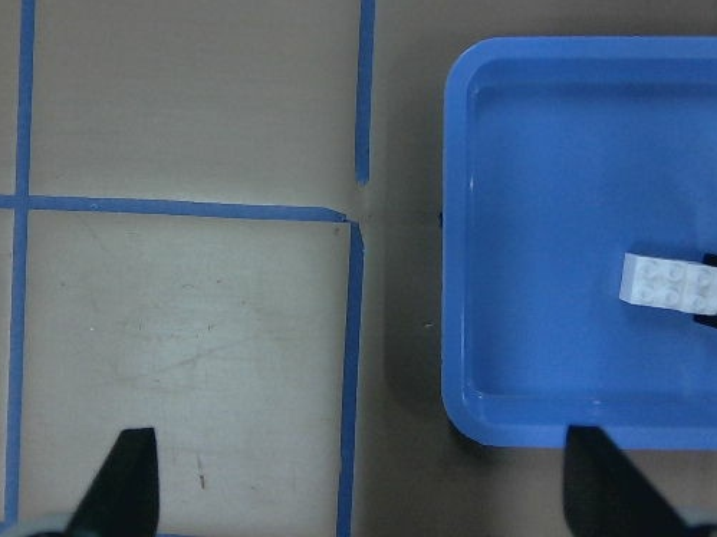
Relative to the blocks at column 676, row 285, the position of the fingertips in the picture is lower.
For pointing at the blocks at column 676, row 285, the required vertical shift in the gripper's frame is down.
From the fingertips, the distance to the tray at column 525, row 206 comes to 33.2 centimeters.
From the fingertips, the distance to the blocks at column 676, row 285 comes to 35.6 centimeters.
